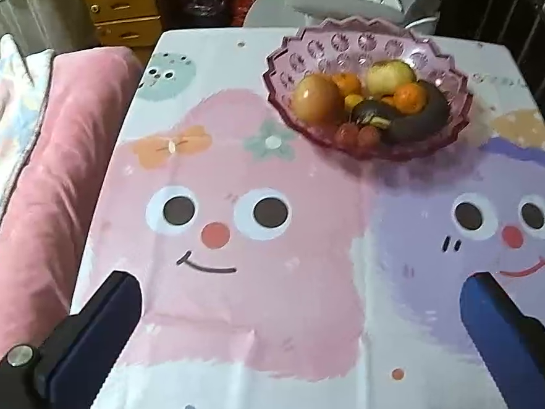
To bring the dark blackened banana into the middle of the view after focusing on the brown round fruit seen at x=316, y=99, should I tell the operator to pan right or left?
right

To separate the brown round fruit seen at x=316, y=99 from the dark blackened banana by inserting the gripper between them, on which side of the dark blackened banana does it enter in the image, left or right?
left

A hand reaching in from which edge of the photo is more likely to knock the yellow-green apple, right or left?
right

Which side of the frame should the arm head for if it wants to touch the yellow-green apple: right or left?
right

